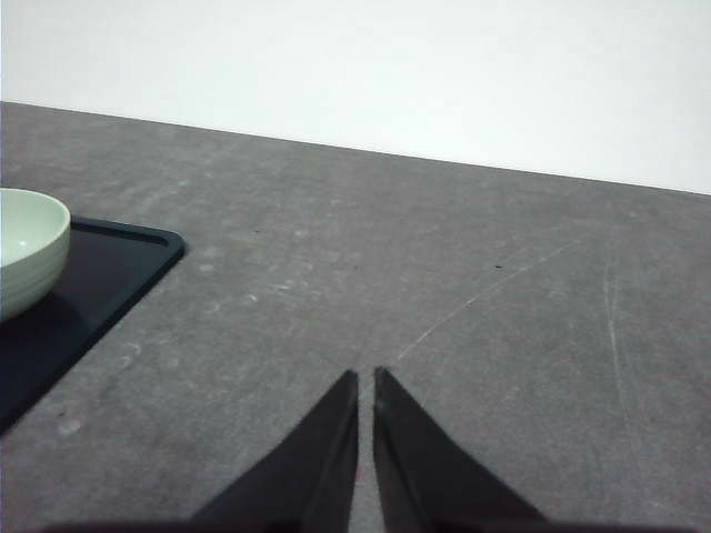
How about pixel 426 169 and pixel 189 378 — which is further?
pixel 426 169

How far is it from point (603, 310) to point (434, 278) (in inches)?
5.49

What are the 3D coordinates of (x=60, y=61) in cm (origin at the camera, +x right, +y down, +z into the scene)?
(-43.4, -29.0, 71.7)

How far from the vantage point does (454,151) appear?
712 millimetres

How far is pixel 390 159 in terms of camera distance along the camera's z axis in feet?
2.297

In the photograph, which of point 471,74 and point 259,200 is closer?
point 259,200

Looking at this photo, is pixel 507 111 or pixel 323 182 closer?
pixel 323 182

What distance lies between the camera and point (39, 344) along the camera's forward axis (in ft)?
1.013

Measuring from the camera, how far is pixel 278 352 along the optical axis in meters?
0.331

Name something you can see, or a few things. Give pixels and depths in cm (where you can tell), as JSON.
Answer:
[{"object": "tray", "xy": [106, 279], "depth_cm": 37.7}, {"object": "green bowl", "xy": [24, 250]}]

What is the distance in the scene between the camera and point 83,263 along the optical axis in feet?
1.288

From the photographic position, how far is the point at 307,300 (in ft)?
1.263

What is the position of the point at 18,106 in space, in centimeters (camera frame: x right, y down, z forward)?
(-51.2, -23.5, 74.2)

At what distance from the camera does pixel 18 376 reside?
284mm

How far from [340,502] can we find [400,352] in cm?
25.5

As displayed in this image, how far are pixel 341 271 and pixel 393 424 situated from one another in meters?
0.335

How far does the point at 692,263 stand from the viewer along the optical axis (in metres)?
0.507

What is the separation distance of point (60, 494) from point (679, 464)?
0.321 meters
